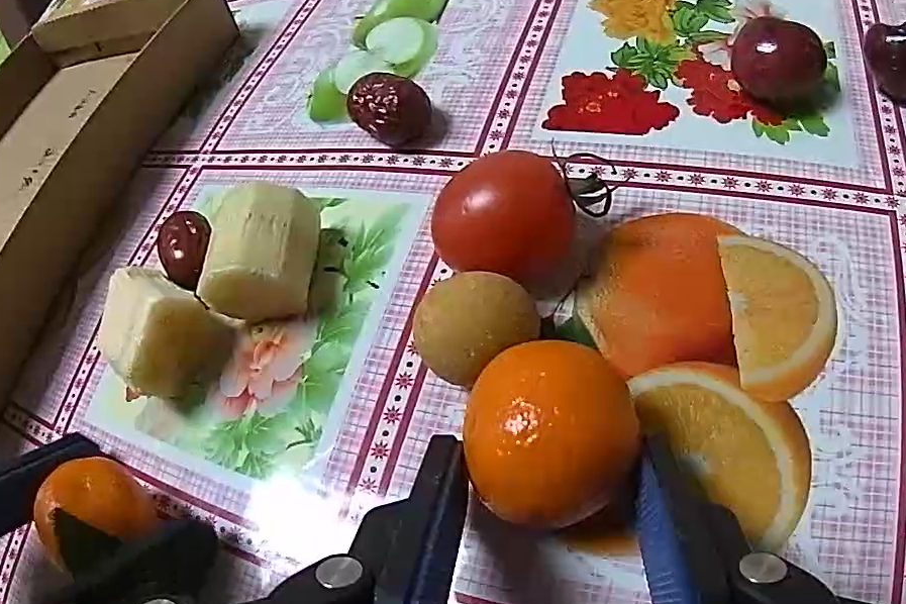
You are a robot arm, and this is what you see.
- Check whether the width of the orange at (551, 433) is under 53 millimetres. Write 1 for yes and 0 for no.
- 1
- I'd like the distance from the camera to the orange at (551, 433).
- 10.3 centimetres
